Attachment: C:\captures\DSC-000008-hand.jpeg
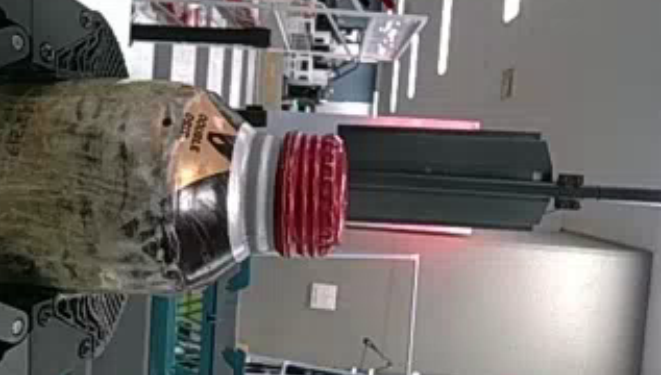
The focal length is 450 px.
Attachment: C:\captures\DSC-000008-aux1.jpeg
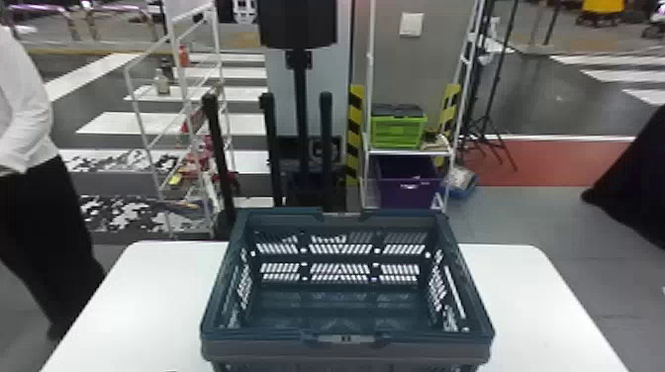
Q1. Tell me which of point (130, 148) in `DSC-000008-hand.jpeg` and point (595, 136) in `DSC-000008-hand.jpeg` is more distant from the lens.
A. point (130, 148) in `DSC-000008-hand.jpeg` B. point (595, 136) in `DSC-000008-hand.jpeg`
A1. B

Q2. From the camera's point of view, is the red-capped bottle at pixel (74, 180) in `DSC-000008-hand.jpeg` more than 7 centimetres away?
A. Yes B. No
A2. A

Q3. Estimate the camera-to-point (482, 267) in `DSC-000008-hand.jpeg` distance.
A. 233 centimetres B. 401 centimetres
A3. A

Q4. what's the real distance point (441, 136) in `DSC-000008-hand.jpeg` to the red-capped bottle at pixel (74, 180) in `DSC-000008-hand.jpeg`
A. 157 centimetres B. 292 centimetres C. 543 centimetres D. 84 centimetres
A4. A

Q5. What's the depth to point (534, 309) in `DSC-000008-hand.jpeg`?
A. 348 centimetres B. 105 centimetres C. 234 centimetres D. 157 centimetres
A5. C

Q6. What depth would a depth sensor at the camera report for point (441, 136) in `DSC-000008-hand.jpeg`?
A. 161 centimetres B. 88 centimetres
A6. A

